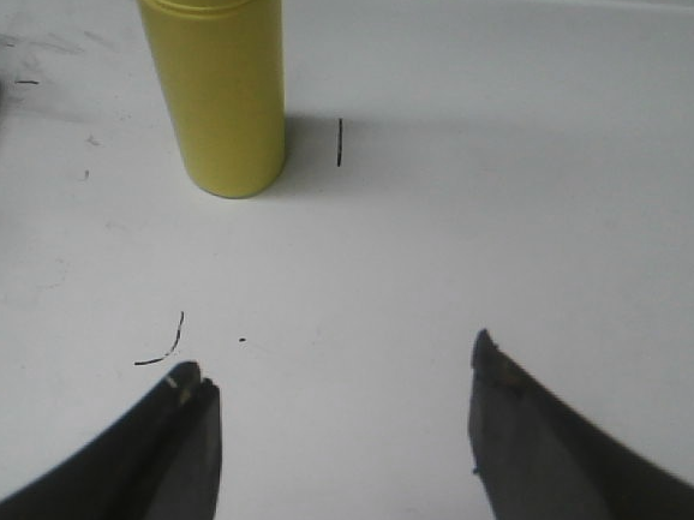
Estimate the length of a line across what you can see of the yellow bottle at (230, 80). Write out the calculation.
Real size ≈ 5.7 cm
Opposite edges: (161, 82), (281, 79)
Apparent size = √((281 - 161)² + (82 - 79)²) = 120 px
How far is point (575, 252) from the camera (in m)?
0.356
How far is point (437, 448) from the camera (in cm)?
30.0
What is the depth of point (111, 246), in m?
0.341
